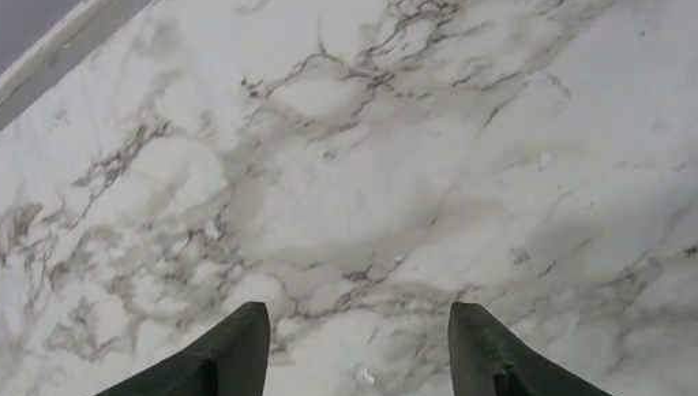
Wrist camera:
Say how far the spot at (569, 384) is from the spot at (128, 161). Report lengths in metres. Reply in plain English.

distance from the spot at (569, 384) to the spot at (128, 161) is roughly 0.341 metres

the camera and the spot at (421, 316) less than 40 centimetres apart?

yes

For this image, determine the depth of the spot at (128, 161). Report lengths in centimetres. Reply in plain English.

In camera coordinates, the spot at (128, 161) has a depth of 37.9 centimetres.

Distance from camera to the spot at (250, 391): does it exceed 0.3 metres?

no

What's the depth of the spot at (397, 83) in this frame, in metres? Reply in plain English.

The distance from the camera to the spot at (397, 83) is 0.275 metres.

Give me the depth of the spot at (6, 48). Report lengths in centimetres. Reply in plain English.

From where the picture was taken, the spot at (6, 48) is about 44.1 centimetres away.

